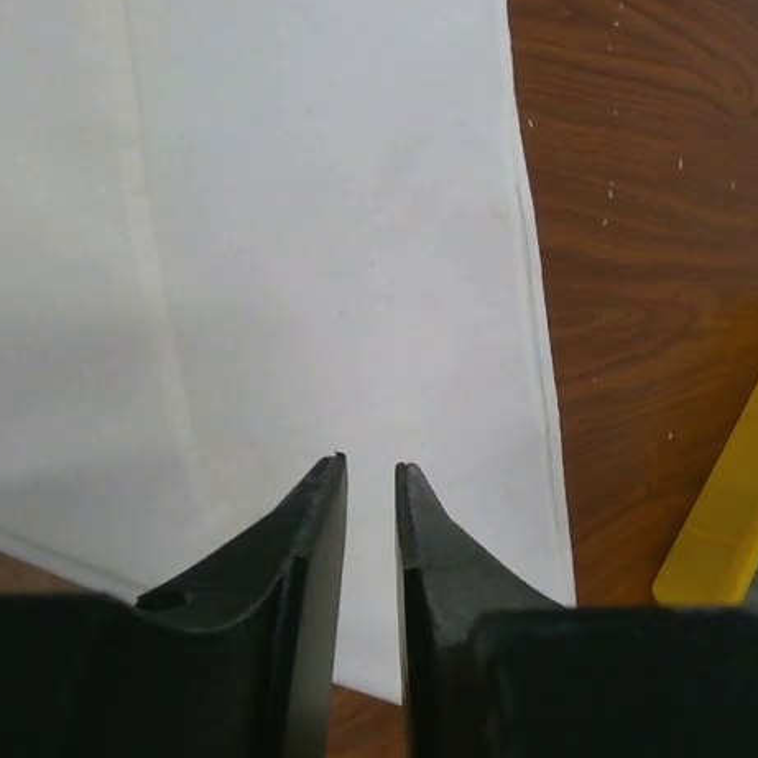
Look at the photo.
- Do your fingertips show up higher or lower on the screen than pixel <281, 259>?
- In the image, the fingertips appear lower than pixel <281, 259>.
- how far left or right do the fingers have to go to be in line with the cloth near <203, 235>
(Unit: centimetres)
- Approximately 6.5 centimetres left.
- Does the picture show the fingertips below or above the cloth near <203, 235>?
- The fingertips appear below the cloth near <203, 235> in the picture.
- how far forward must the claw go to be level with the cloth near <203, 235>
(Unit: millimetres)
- 111 millimetres along the approach axis.
